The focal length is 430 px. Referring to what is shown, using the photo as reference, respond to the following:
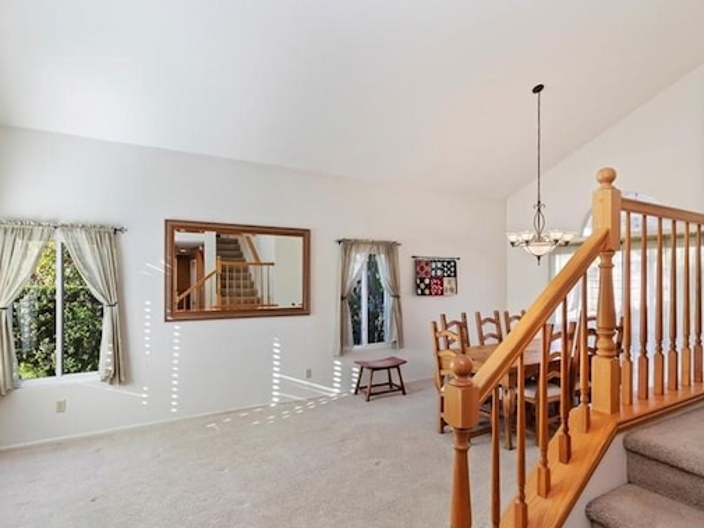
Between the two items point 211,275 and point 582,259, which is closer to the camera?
point 582,259

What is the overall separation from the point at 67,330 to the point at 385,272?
12.0 feet

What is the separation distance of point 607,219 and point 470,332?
494 cm

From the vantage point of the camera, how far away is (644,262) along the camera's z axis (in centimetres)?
200

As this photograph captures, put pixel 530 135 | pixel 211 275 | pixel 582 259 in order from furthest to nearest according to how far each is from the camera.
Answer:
pixel 530 135
pixel 211 275
pixel 582 259

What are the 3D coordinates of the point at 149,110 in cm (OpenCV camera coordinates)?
(-186, -140, 404)

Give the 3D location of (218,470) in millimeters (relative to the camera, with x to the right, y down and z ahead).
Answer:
(-1031, 1591, 3312)

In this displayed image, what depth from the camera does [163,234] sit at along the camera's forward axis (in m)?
4.51

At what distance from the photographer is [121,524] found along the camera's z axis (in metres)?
2.58

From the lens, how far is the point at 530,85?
4.76 meters

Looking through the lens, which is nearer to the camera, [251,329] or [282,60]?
[282,60]

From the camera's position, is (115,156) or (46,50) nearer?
(46,50)

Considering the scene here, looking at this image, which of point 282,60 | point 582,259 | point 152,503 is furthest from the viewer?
point 282,60

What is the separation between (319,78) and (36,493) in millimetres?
3936

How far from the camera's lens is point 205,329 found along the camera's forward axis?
4.70 metres

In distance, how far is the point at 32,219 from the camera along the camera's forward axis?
3934 mm

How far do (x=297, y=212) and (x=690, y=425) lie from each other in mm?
4244

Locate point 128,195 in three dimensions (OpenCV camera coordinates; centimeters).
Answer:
(-222, -68, 436)

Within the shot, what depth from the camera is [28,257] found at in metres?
3.87

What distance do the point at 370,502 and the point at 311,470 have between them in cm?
66

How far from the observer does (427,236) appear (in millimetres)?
6351

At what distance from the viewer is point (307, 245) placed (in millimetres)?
5319

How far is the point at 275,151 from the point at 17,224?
8.23 ft
